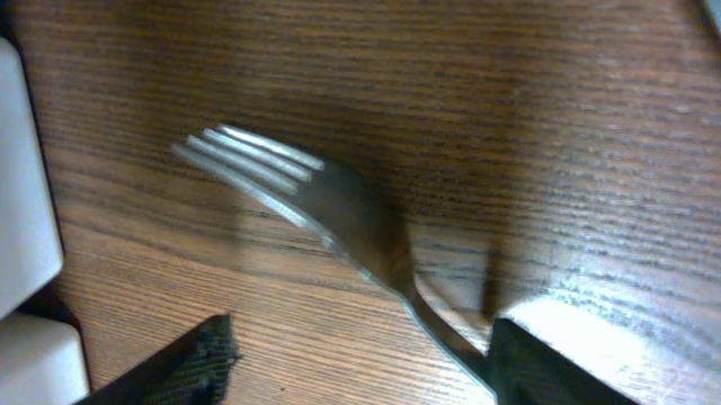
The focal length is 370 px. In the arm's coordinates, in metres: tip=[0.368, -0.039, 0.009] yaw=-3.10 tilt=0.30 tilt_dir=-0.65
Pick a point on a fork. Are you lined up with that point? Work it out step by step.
Fork: pixel (317, 191)
Spot straight below the gripper: (370, 300)
Offset right in the picture: about -0.014 m
Offset up in the picture: about 0.036 m
Picture right, in the arm's axes = (cos(yaw), sin(yaw)) = (cos(-3.10), sin(-3.10)) = (-0.999, -0.042)
Picture up, in the arm's axes = (-sin(yaw), cos(yaw)) = (0.042, -0.999)
Move = offset right * picture right + offset up * picture up = -0.014 * (-0.999, -0.042) + 0.036 * (0.042, -0.999) = (0.015, -0.035) m
Goal = tip + move = (0.368, -0.039) + (0.015, -0.035) = (0.383, -0.074) m
Length of the move = sqrt(0.015^2 + (-0.035)^2) = 0.038 m
Lined up (within 0.02 m)? 0.038 >= 0.02, so no
